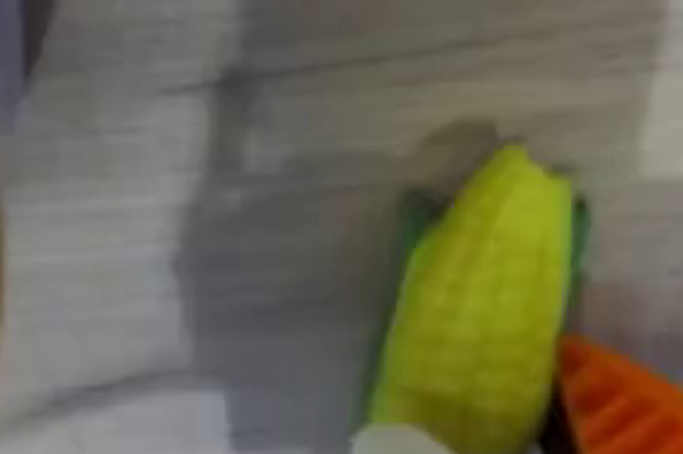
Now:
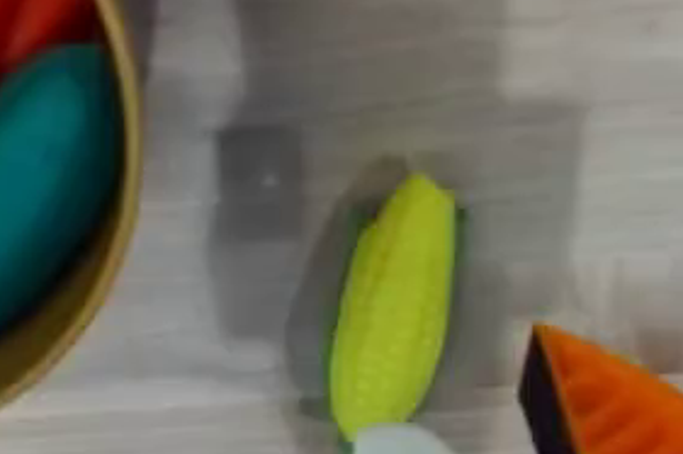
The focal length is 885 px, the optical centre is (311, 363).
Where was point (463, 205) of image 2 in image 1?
[583, 195]
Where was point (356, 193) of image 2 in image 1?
[418, 176]
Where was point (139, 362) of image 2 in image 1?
[79, 420]
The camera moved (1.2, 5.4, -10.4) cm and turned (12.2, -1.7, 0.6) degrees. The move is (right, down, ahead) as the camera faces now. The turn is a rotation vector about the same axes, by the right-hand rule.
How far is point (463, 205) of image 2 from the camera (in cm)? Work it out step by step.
Same point in image 1: (583, 195)
Lens distortion: small
With the camera's turn undone = (583, 195) rotated by (-12.2, 1.7, -0.6) degrees = (606, 382)
Shift in y = 382 - 205 = 177 px
Pixels from centre = 382 - 363 = 19 px
Depth = (focal length * move down - pixels from centre * move ahead) / shift = (885 * 5.4 - 19 * (-10.4)) / 177 = (4779 - (-197.6)) / 177 = 4976.6 / 177 = 28.1 cm
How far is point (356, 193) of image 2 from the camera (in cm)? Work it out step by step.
Same point in image 1: (418, 176)
Lens distortion: small
With the camera's turn undone = (418, 176) rotated by (-12.2, 1.7, -0.6) degrees = (441, 366)
Shift in y = 366 - 193 = 173 px
Pixels from centre = 366 - 363 = 3 px
Depth = (focal length * move down - pixels from centre * move ahead) / shift = (885 * 5.4 - 3 * (-10.4)) / 173 = (4779 - (-31.2)) / 173 = 4810.2 / 173 = 27.8 cm
